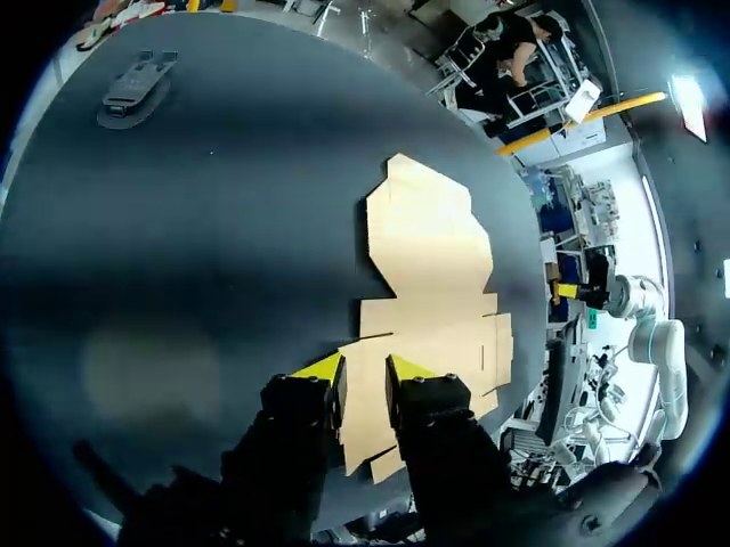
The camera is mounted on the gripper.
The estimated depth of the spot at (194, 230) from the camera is 15.0 centimeters.
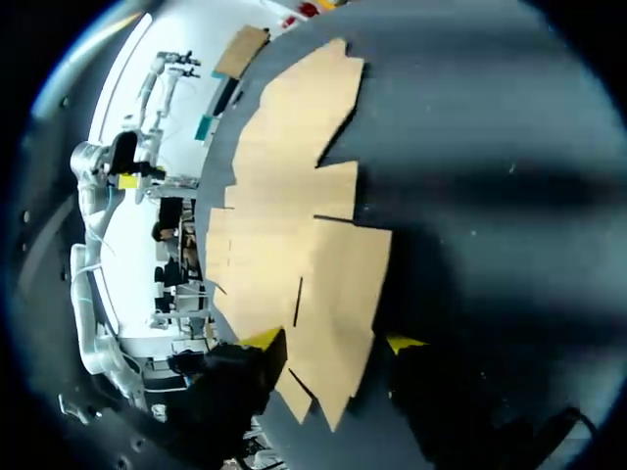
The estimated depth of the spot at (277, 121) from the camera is 21.0 centimeters.
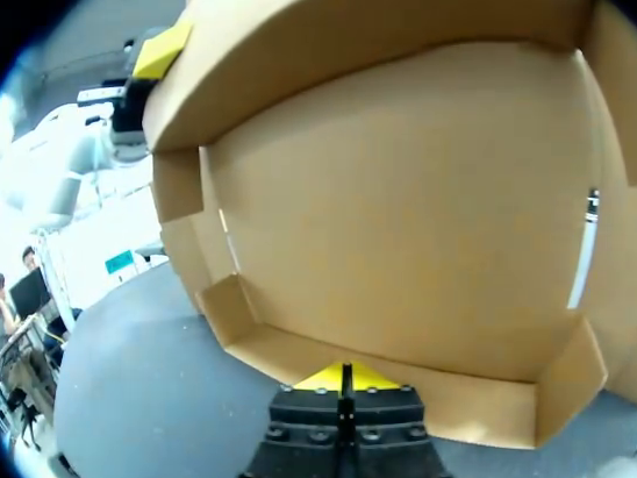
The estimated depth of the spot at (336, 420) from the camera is 6.1 centimeters.
